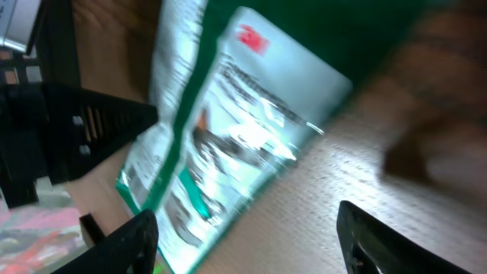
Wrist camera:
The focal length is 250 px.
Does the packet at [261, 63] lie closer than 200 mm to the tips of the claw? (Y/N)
Y
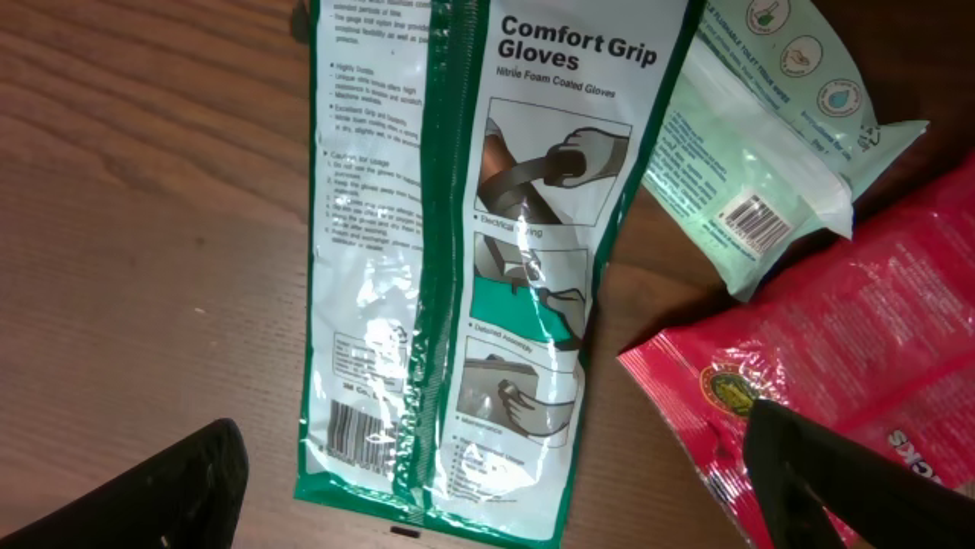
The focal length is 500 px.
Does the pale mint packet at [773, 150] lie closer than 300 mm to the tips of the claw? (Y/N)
Y
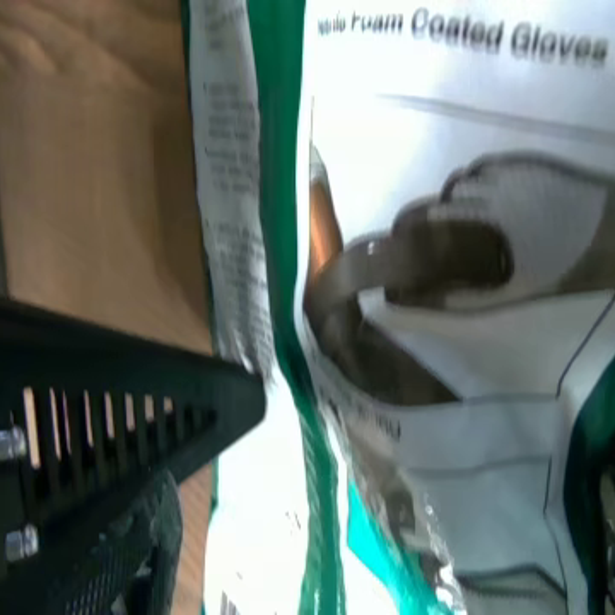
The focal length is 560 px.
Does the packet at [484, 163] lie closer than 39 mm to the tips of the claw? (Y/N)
N
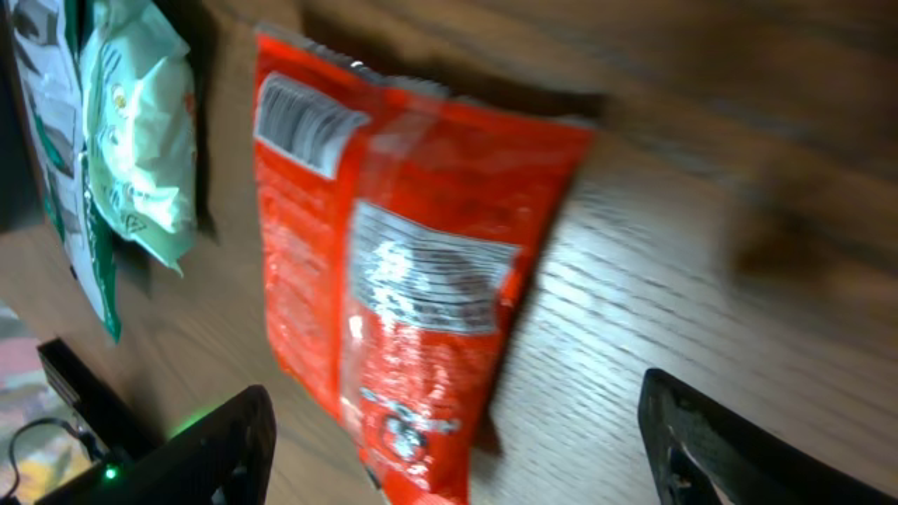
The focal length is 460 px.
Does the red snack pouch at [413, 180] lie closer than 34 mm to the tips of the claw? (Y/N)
N
